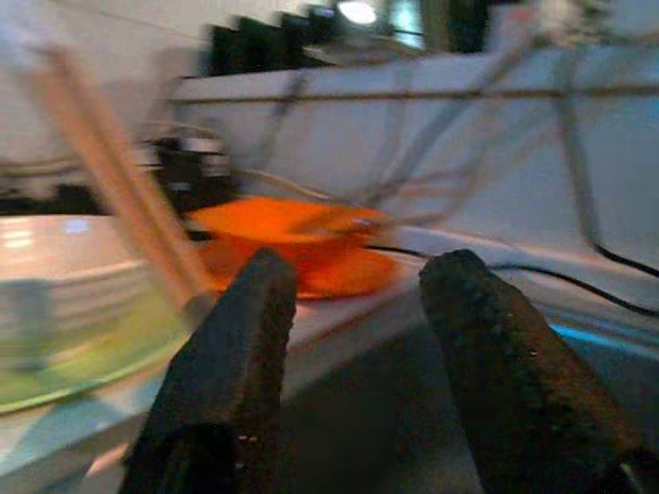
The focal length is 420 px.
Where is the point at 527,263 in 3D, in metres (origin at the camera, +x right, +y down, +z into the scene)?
(0.209, 0.026, 0.431)

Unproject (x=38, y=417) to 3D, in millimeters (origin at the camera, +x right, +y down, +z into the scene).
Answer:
(-146, 90, 207)

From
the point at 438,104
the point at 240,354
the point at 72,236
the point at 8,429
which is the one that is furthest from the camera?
the point at 438,104

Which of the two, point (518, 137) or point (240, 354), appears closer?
point (240, 354)

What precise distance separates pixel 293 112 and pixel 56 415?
49.8cm

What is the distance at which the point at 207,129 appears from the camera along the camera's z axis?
77.6 cm

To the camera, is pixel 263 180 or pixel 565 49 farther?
pixel 263 180

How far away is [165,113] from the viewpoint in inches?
31.81

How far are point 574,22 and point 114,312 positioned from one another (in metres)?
0.460

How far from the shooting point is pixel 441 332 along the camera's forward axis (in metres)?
0.092

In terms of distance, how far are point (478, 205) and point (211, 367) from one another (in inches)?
17.41

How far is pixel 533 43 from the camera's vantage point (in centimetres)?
38.8

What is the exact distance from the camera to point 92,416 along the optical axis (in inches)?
8.22

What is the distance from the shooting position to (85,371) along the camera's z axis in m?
0.217

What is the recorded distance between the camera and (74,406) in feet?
0.705

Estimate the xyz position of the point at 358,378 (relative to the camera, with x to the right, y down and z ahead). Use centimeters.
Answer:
(2.1, 9.8, 29.0)

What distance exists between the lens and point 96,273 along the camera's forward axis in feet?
0.647

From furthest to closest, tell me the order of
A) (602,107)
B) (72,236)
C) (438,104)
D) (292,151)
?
1. (292,151)
2. (438,104)
3. (602,107)
4. (72,236)

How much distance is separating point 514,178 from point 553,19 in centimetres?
15.4

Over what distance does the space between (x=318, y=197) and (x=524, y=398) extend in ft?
1.768

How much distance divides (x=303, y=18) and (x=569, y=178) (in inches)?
19.37

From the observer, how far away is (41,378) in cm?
20.8

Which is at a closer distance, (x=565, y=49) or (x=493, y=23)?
(x=565, y=49)
